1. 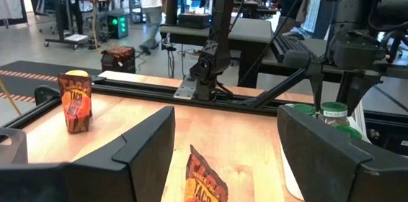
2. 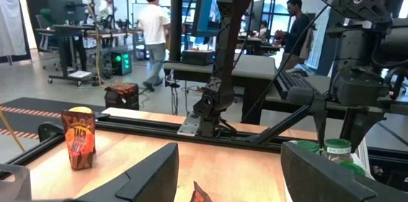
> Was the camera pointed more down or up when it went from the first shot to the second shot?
Up
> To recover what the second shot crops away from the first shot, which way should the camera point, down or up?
Down
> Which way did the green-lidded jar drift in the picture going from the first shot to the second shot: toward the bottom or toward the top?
Toward the bottom
